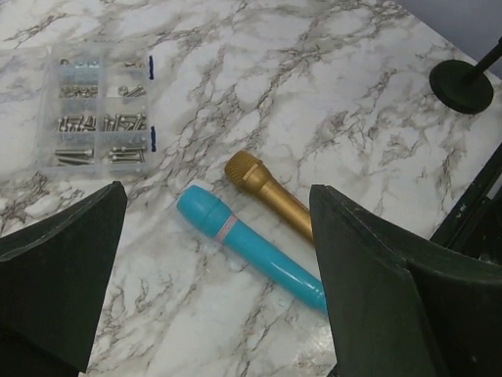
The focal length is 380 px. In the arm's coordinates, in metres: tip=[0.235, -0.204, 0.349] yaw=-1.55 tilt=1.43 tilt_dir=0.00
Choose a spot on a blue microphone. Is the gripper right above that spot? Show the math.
Blue microphone: at (200, 207)
Spot straight below the gripper: (190, 317)
Offset right in the picture ≈ 0.002 m
Offset up in the picture ≈ 0.113 m
Picture right, in the arm's axes = (cos(yaw), sin(yaw)) = (cos(-1.55), sin(-1.55)) = (0.021, -1.000)
Picture up, in the arm's axes = (-sin(yaw), cos(yaw)) = (1.000, 0.021)
Move = offset right · picture right + offset up · picture up = 0.002 · (0.021, -1.000) + 0.113 · (1.000, 0.021) = (0.113, 0.000) m
New position = tip + move = (0.235, -0.204) + (0.113, 0.000) = (0.348, -0.204) m
Distance to move = √(0.113² + 0.000²) = 0.113 m
Lined up (within 0.02 m)? 0.113 ≥ 0.02, so no
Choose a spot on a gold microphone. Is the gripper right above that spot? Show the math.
Gold microphone: at (246, 169)
Spot straight below the gripper: (190, 317)
Offset right in the picture ≈ 0.056 m
Offset up in the picture ≈ 0.165 m
Picture right, in the arm's axes = (cos(yaw), sin(yaw)) = (cos(-1.55), sin(-1.55)) = (0.021, -1.000)
Picture up, in the arm's axes = (-sin(yaw), cos(yaw)) = (1.000, 0.021)
Move = offset right · picture right + offset up · picture up = 0.056 · (0.021, -1.000) + 0.165 · (1.000, 0.021) = (0.166, -0.053) m
New position = tip + move = (0.235, -0.204) + (0.166, -0.053) = (0.401, -0.257) m
Distance to move = √(0.166² + (-0.053)²) = 0.174 m
Lined up (within 0.02 m)? 0.174 ≥ 0.02, so no
